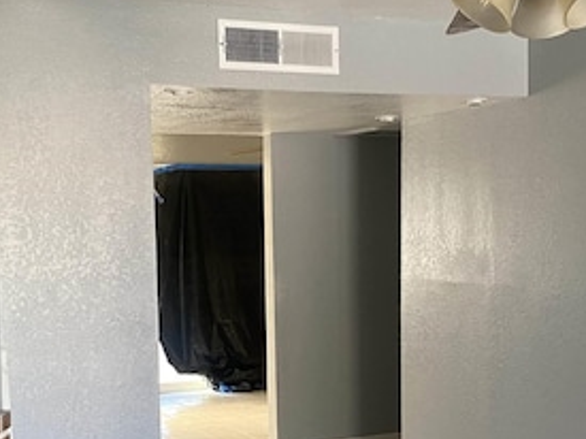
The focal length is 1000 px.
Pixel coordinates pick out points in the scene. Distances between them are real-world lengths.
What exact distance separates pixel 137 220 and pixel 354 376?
3.05 metres

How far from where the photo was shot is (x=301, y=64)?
407cm

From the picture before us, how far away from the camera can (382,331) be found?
653cm

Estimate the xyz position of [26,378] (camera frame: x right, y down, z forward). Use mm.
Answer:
(-970, 578, 3589)

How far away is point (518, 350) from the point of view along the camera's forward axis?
4.59 m

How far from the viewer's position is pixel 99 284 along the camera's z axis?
3712 millimetres

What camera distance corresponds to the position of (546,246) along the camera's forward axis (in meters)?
4.41

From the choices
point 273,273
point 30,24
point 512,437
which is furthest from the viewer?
point 273,273

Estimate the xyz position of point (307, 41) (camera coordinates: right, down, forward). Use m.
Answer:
(0.06, -0.70, 4.06)

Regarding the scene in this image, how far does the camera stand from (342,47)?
13.6 ft

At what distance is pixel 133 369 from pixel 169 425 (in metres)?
4.04

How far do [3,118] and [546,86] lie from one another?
7.56ft

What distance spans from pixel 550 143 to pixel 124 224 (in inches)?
74.7

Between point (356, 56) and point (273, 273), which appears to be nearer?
point (356, 56)

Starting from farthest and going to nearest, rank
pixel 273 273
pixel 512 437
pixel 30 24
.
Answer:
pixel 273 273 → pixel 512 437 → pixel 30 24

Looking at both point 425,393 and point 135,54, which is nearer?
point 135,54

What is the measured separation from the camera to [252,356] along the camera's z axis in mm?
9440

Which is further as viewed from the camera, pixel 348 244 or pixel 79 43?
pixel 348 244

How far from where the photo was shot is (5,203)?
3563 mm

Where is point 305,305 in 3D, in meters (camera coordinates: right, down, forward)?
(0.08, 0.55, 6.33)

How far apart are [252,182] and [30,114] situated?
6166mm

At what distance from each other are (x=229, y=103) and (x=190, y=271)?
5301 millimetres

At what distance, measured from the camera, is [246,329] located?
9535 mm
